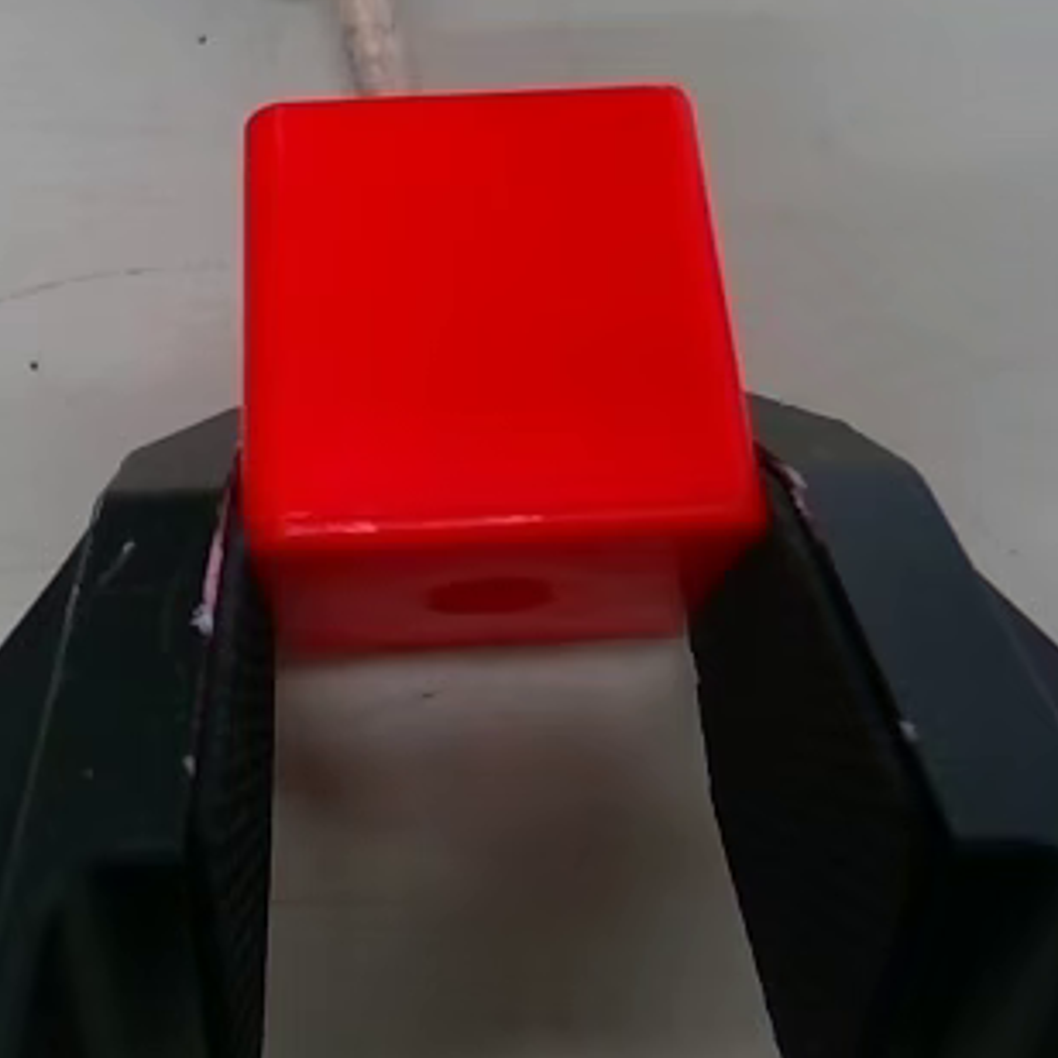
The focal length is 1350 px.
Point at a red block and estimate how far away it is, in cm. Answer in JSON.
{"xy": [496, 437], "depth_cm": 7.4}
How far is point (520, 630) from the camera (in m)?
0.091
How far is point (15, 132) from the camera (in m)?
0.112
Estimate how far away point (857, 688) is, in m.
0.063
